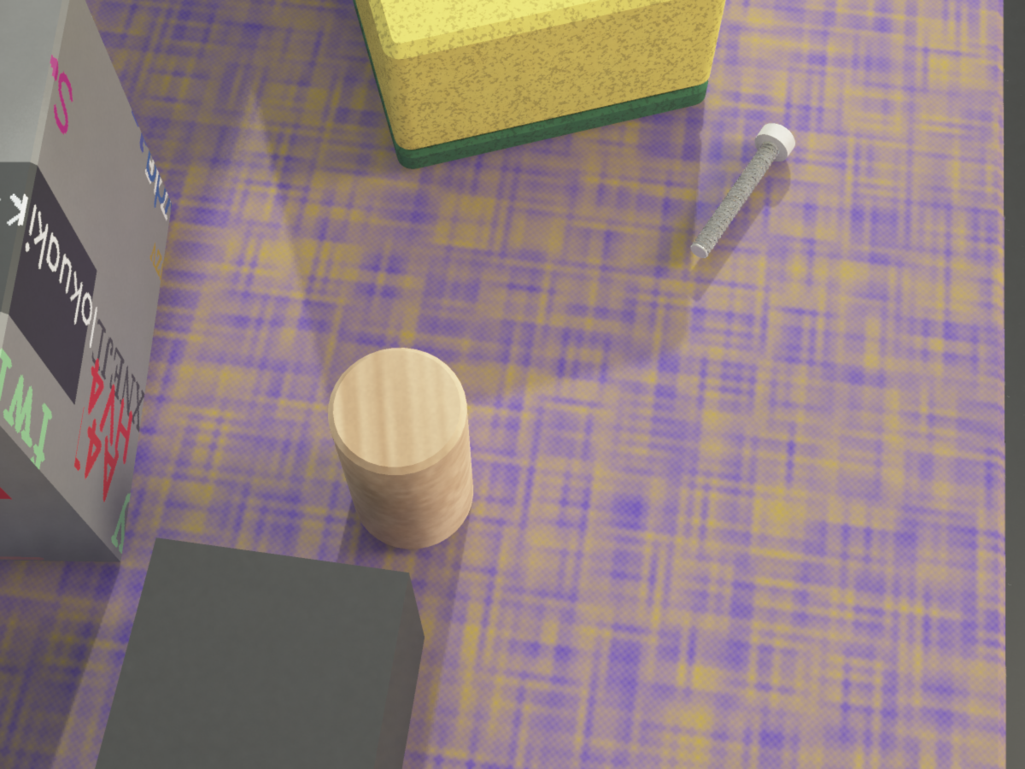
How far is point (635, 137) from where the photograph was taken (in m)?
0.283

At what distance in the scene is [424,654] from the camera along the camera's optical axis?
237 millimetres

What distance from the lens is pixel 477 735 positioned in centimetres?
23.1

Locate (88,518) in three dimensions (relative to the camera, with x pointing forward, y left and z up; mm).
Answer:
(225, 71, -22)

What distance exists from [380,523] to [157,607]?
46 millimetres

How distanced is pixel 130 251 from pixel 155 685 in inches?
3.41

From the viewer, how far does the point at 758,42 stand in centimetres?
29.3

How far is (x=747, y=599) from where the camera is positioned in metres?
0.241

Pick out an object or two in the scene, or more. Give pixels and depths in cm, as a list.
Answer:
- bolt (768, 151): 27.5 cm

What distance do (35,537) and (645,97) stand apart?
0.481 ft

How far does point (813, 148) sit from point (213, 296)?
0.127 metres

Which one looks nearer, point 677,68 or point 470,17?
point 470,17

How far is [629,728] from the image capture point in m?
0.232

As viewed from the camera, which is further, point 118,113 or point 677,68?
point 677,68

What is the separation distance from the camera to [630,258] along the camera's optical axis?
271 mm

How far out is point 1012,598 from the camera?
1.153 meters

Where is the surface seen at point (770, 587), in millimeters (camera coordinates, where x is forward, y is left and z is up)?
(242, -46, -36)

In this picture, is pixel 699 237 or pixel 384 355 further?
pixel 699 237
